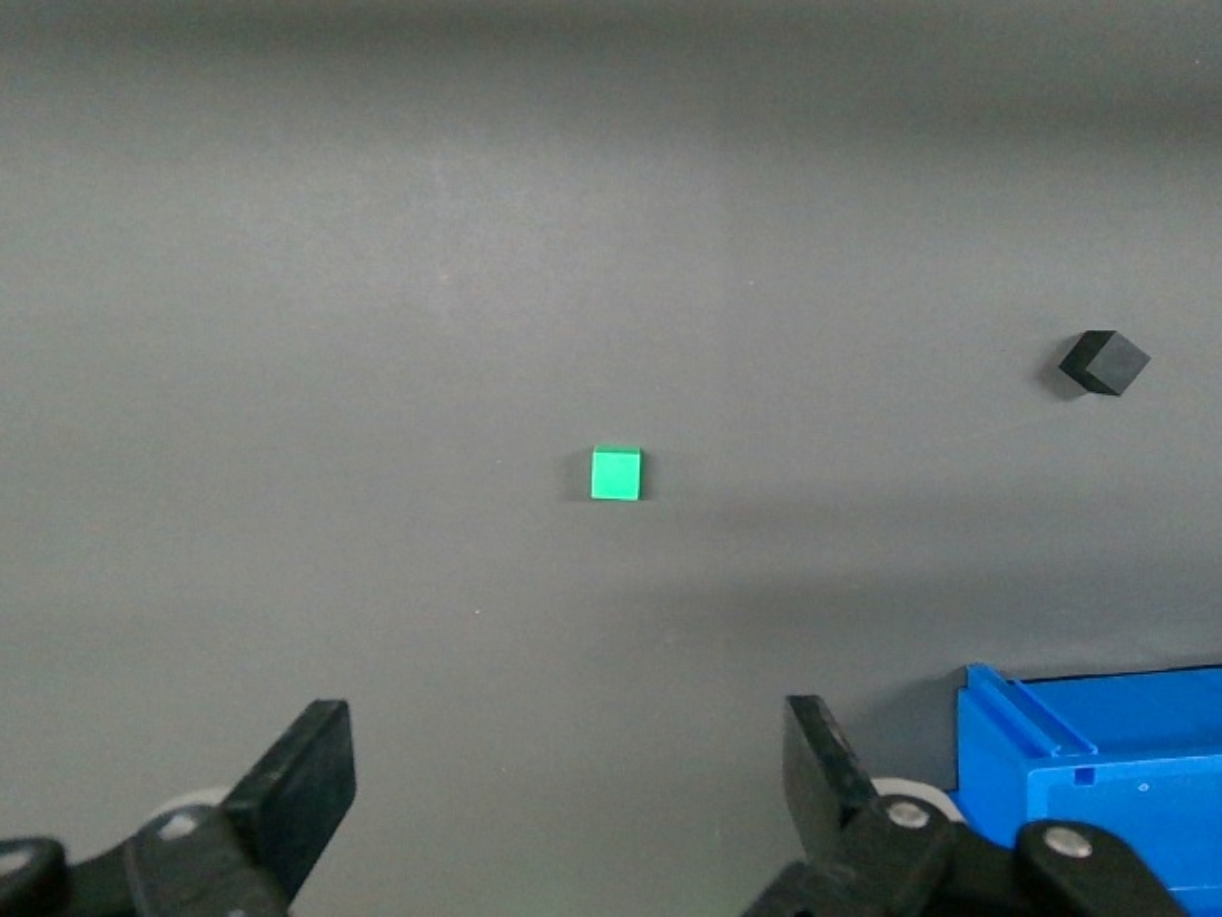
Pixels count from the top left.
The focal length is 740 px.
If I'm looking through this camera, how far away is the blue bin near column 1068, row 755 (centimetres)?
Depth: 46.0 centimetres.
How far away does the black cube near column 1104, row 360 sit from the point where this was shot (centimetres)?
Close to 54.8 centimetres.
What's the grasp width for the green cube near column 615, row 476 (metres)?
Maybe 0.039 metres.
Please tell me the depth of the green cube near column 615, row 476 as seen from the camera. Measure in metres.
0.560 metres from the camera.
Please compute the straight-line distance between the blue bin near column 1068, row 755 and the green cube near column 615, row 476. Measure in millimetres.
About 348 millimetres.
